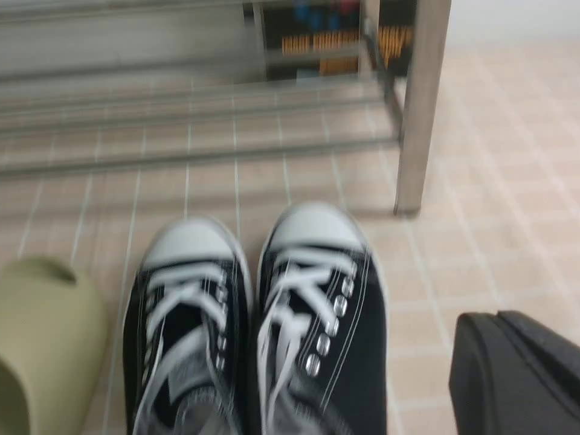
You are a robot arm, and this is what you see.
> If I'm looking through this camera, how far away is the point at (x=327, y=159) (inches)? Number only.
22.3
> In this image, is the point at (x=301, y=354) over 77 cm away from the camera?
No
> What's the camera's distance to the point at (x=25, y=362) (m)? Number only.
0.337
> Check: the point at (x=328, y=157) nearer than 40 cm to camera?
No
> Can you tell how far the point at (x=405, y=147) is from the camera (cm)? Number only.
43.2
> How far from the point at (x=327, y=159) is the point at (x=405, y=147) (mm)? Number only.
144
